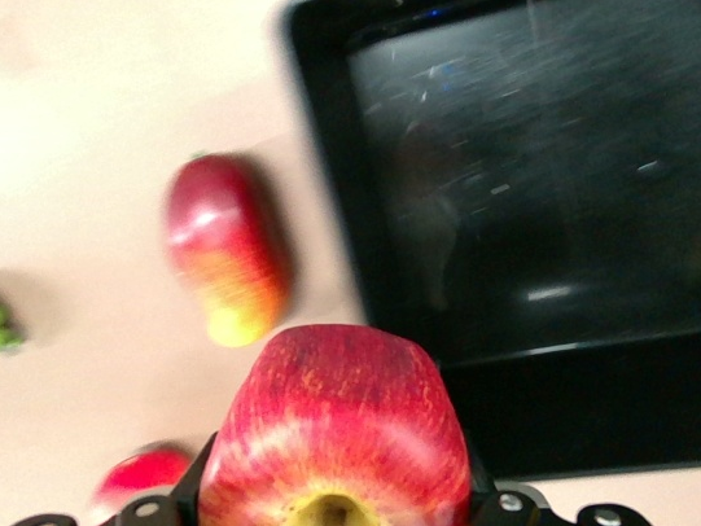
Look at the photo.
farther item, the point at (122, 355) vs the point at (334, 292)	The point at (122, 355)
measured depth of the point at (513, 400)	29.8cm
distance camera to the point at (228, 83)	29.9cm
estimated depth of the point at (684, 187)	27.3cm
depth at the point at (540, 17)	25.4cm
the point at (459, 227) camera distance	30.5cm
